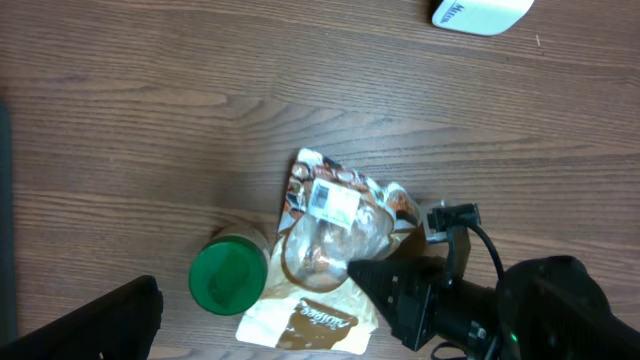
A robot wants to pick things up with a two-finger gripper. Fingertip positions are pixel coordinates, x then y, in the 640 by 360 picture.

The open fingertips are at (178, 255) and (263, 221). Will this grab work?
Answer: No

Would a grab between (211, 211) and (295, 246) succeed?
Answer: No

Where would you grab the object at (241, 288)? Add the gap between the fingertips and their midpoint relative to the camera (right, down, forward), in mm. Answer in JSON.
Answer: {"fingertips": [[191, 247], [273, 288]], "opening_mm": 86, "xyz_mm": [-84, 83, 307]}

